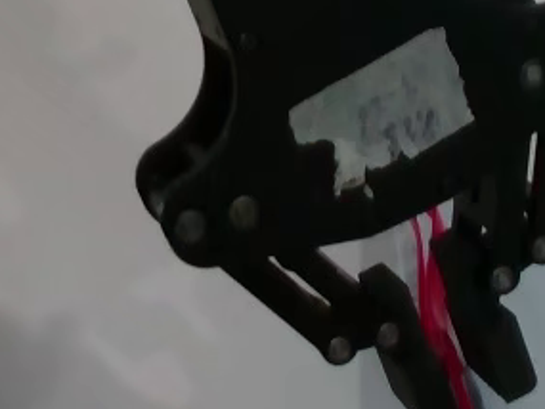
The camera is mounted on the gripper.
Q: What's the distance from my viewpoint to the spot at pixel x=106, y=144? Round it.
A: 42 centimetres
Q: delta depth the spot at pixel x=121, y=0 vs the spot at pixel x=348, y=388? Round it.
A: 10 centimetres
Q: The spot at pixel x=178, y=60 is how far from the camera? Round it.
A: 46 centimetres
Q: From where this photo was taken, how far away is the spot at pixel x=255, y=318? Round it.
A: 39 centimetres
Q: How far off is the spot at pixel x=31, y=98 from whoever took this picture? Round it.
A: 43 centimetres
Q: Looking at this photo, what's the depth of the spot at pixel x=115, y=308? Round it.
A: 38 centimetres
